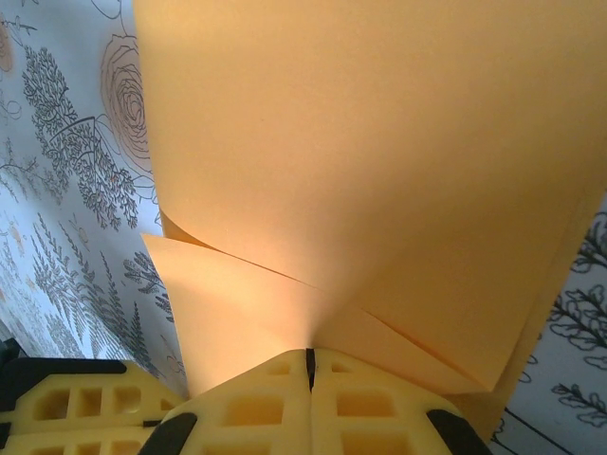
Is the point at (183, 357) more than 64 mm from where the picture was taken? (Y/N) Y
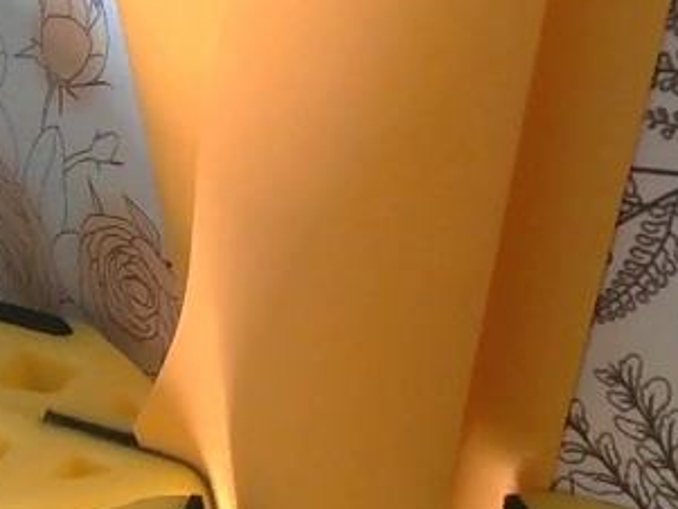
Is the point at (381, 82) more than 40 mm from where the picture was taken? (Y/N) Y
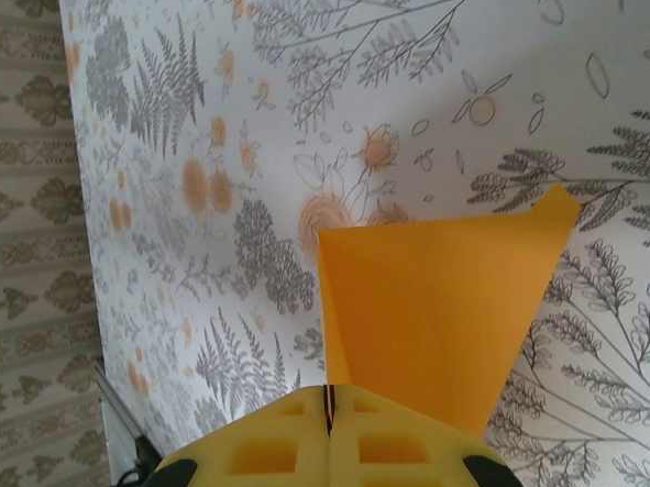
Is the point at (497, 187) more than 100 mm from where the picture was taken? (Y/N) Y
